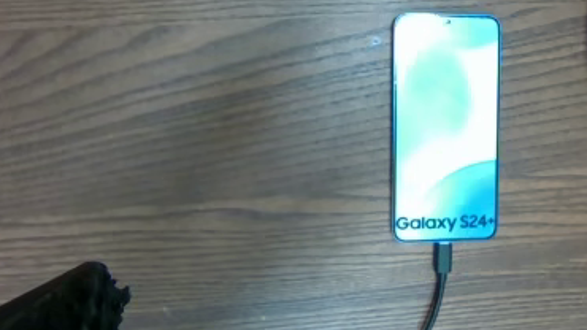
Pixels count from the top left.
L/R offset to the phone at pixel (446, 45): right: 2 in
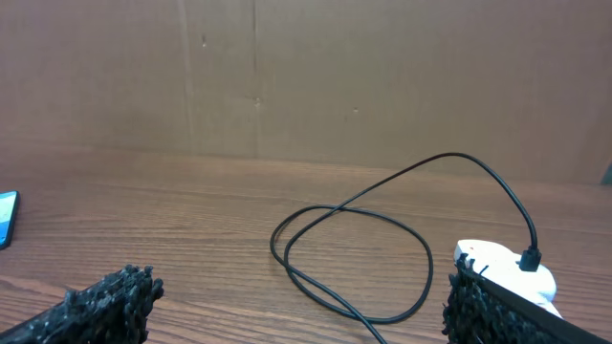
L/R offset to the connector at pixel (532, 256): right: 8 in
